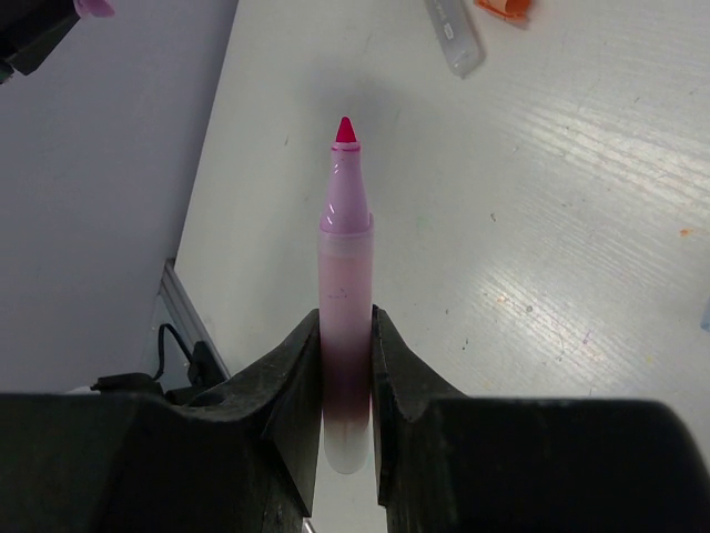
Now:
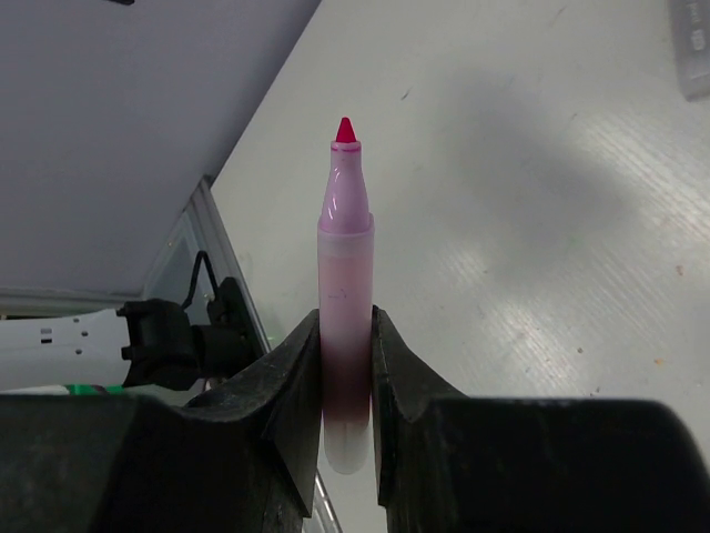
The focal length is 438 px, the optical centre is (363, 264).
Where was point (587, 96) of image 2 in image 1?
[399, 98]
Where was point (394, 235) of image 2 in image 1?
[302, 261]
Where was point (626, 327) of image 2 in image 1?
[470, 278]
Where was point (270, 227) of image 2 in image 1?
[219, 286]
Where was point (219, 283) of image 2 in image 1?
[191, 350]
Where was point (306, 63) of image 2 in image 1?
[217, 139]
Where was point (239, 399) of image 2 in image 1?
on the gripper
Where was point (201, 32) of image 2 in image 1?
[124, 140]
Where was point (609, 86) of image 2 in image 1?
[410, 85]
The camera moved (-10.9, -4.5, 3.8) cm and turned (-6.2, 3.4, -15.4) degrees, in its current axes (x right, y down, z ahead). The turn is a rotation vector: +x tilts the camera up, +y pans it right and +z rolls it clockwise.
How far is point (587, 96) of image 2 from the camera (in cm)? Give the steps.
Match in image 1: (399, 98)
Lens distortion: small
With the camera's turn undone = (399, 98) rotated by (6.2, -3.4, 15.4) degrees = (425, 56)
Disparity in x = 425 - 587 = -162 px
Pixels from centre = 425 - 363 = 62 px
Depth = (focal length · move right - pixels from centre · move ahead) / disparity = (438 · (-10.9) - 62 · 3.8) / (-162) = (-4774.2 - 235.6) / (-162) = -5009.8 / (-162) = 30.9 cm
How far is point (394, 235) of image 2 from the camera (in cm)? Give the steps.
Match in image 1: (302, 261)
Lens distortion: small
With the camera's turn undone = (302, 261) rotated by (6.2, -3.4, 15.4) degrees = (284, 194)
Disparity in x = 284 - 394 = -110 px
Pixels from centre = 284 - 363 = -79 px
Depth = (focal length · move right - pixels from centre · move ahead) / disparity = (438 · (-10.9) - (-79) · 3.8) / (-110) = (-4774.2 - (-300.2)) / (-110) = -4474 / (-110) = 40.7 cm
